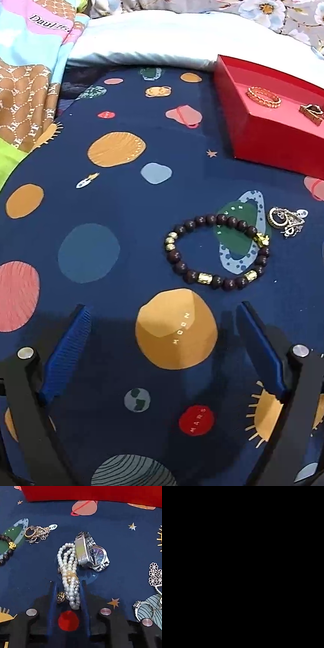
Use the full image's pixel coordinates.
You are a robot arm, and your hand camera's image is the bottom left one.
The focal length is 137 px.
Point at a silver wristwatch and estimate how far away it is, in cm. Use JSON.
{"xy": [91, 554], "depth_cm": 12.9}
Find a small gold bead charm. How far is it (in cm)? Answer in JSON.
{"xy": [61, 597], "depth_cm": 12.4}
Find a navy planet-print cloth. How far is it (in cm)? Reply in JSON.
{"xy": [123, 514], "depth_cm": 16.4}
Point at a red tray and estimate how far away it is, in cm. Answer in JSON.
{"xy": [101, 488], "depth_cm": 16.1}
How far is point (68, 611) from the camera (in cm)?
11.7
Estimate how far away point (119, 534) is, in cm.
15.0
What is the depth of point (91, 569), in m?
0.135
